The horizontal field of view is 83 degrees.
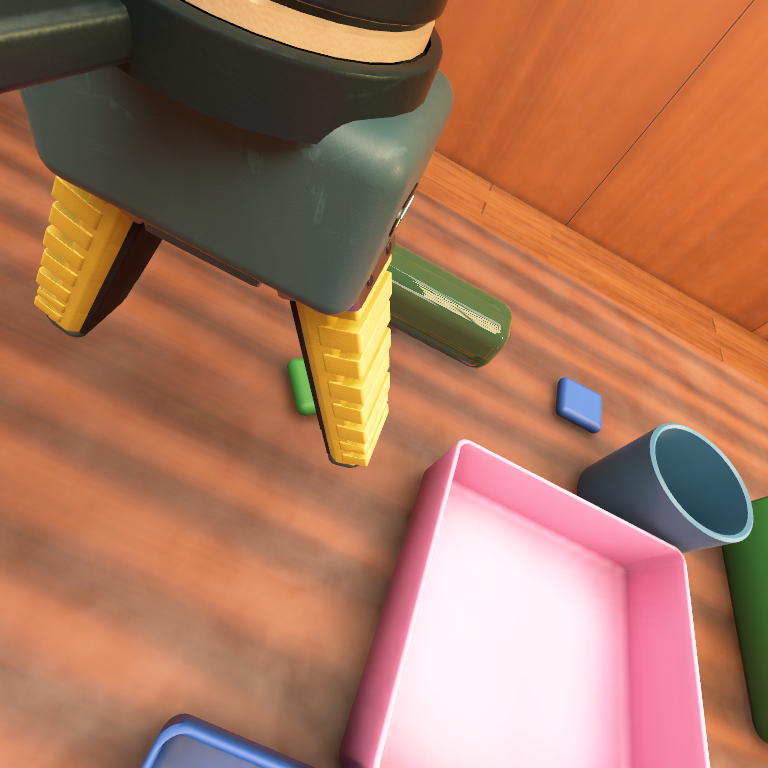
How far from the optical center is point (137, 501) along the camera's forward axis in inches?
8.75

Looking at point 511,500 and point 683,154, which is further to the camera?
point 683,154

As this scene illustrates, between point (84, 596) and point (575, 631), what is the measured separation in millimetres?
267

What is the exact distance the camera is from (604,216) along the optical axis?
7.195 feet

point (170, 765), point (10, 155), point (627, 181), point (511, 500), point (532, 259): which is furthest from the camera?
point (627, 181)

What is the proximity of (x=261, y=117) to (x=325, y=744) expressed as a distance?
0.796ft

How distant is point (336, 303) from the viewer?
10.1 cm

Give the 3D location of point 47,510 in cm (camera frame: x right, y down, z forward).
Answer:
(-16.0, 6.0, 20.7)

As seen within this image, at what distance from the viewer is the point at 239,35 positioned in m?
0.060

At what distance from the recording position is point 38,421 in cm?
22.6

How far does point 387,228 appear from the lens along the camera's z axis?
0.089 meters

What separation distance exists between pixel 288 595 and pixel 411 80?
0.741ft

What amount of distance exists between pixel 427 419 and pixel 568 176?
2.245 meters

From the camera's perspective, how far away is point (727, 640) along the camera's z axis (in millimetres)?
304

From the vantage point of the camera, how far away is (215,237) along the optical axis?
3.81 inches

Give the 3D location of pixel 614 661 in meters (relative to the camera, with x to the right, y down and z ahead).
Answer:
(0.140, 0.168, 0.264)

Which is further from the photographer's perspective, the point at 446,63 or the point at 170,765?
the point at 446,63

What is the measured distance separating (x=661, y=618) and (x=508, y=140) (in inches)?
89.74

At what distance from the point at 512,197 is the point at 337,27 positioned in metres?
2.459

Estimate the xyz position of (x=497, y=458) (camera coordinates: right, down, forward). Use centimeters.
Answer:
(6.7, 4.4, 25.5)

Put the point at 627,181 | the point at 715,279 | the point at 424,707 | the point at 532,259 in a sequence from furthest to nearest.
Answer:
the point at 715,279 → the point at 627,181 → the point at 532,259 → the point at 424,707

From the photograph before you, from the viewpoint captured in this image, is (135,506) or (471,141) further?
(471,141)

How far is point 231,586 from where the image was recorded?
21.7cm
